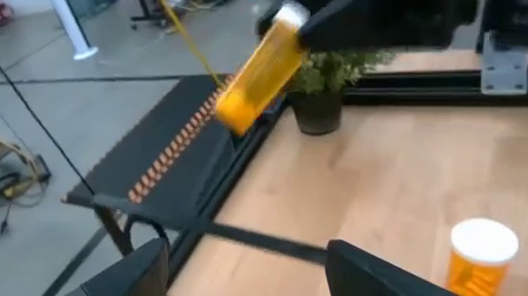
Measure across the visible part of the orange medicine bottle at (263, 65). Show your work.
Actual size ≈ 2.2 cm
Endpoints: (250, 57), (286, 81)
Size in the image = √((286 − 250)² + (81 − 57)²) = 43 px
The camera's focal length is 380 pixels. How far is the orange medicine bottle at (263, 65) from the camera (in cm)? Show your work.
Depth = focal length × actual size ÷ size in the image = 380 × 2.2 ÷ 43 = 19.4 cm
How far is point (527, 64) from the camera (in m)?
0.515
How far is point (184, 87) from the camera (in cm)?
280.9
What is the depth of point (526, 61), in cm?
51.8
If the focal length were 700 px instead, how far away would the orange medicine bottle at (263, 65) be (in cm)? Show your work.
Depth = focal length × actual size ÷ size in the image = 700 × 2.2 ÷ 43 = 35.8 cm
